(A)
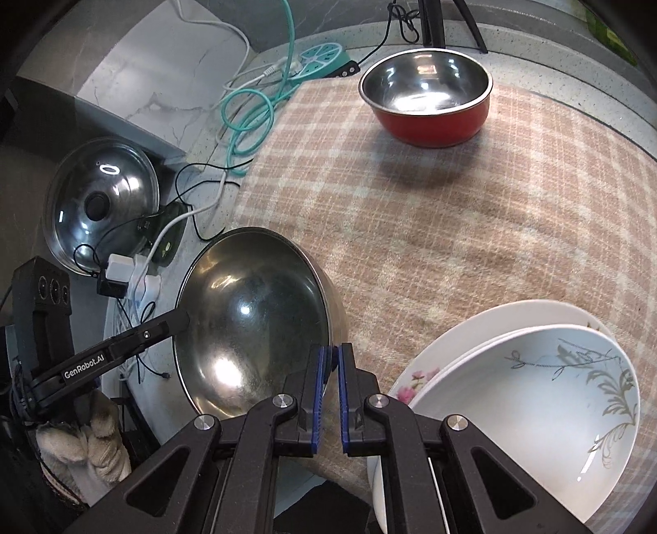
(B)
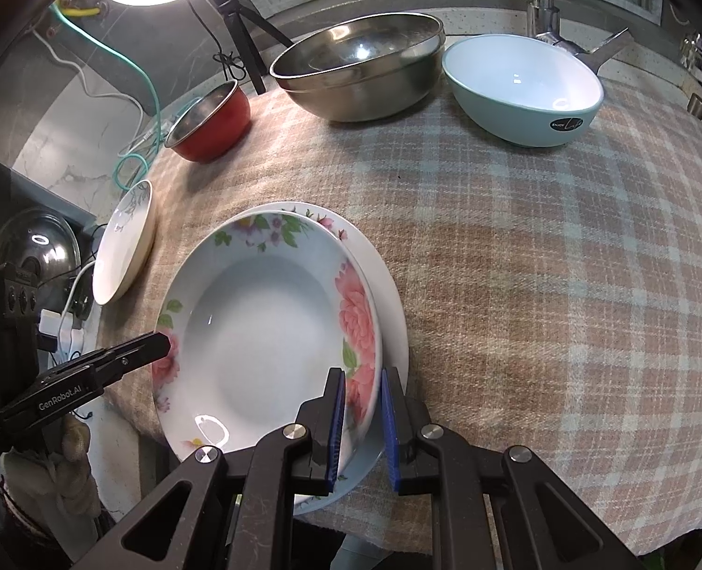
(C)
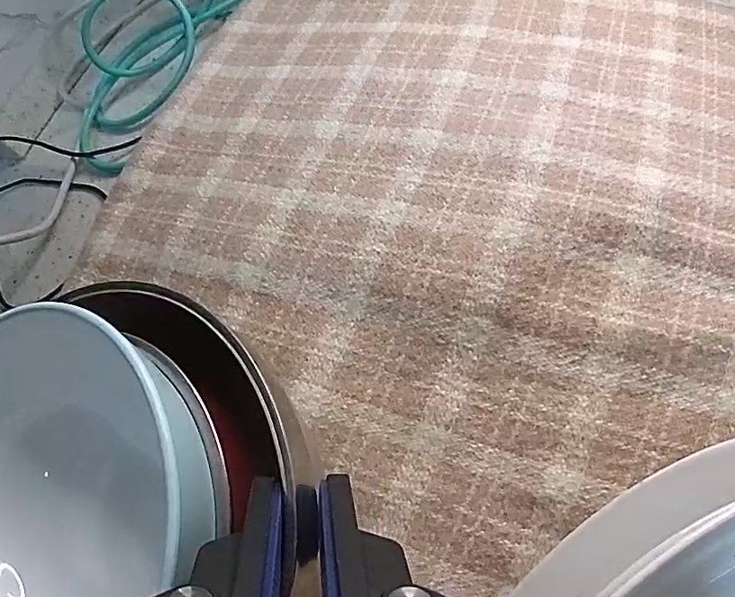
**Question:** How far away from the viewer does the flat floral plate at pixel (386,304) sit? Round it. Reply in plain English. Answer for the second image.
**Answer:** Looking through the camera, the flat floral plate at pixel (386,304) is about 13 centimeters away.

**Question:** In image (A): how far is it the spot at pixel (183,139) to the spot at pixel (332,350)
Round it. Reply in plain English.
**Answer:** Straight-line distance, the spot at pixel (183,139) to the spot at pixel (332,350): 47 centimeters.

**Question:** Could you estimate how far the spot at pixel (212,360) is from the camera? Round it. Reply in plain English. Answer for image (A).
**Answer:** The z-distance from the camera to the spot at pixel (212,360) is 19 centimeters.

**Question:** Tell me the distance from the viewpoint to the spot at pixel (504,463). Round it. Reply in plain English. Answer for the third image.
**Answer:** Relative to the camera, the spot at pixel (504,463) sits at a depth of 17 centimeters.

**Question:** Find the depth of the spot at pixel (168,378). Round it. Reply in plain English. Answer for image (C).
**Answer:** The spot at pixel (168,378) sits 13 centimeters from the camera.

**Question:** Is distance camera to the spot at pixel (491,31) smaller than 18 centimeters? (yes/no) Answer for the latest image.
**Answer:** no

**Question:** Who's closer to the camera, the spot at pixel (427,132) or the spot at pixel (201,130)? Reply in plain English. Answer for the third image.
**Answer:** Of the two, the spot at pixel (427,132) and the spot at pixel (201,130), the one nearest the camera is the spot at pixel (427,132).

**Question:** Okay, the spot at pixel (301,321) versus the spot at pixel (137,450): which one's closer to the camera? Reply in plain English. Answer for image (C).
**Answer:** Comparing how far the spot at pixel (301,321) and the spot at pixel (137,450) are from the camera, the nearer is the spot at pixel (137,450).

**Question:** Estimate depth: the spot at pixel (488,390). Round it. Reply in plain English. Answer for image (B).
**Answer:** The spot at pixel (488,390) has a depth from the camera of 13 centimeters.

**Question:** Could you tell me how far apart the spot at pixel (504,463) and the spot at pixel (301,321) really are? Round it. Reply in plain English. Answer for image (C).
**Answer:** The estimated distance from the spot at pixel (301,321) to the spot at pixel (504,463) is 9 centimeters.

